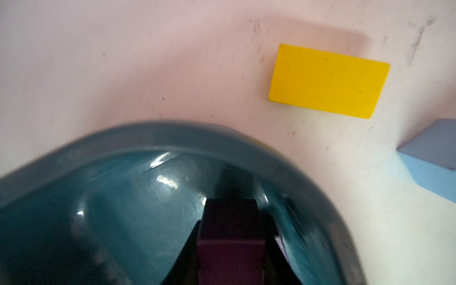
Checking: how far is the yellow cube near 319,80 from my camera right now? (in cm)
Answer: 7.6cm
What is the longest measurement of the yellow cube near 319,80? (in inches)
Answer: 2.1in
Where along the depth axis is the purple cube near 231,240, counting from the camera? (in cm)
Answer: 7.0cm
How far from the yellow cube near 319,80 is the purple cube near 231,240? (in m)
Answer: 0.080m
